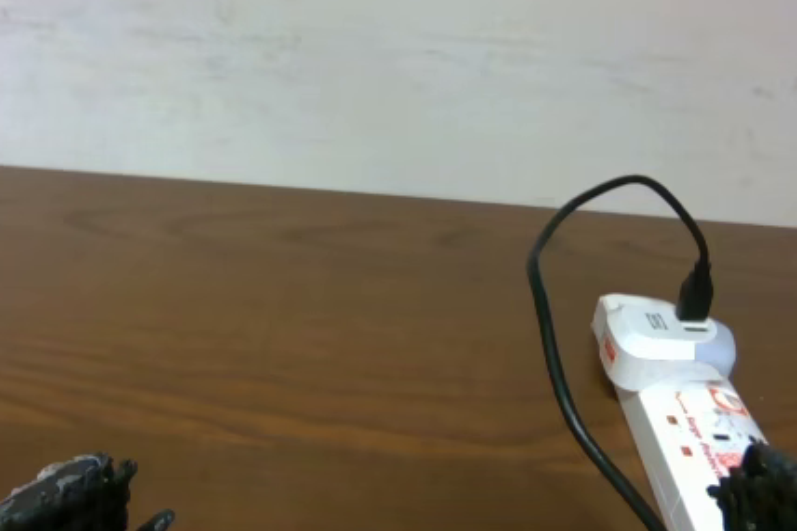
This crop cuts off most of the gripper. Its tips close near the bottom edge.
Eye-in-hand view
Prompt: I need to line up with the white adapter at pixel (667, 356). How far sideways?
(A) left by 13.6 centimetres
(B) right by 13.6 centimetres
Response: B

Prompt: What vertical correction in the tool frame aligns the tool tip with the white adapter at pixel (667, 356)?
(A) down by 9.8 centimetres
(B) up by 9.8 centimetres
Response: A

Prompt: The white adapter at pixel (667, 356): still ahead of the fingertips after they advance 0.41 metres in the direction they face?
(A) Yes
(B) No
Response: B

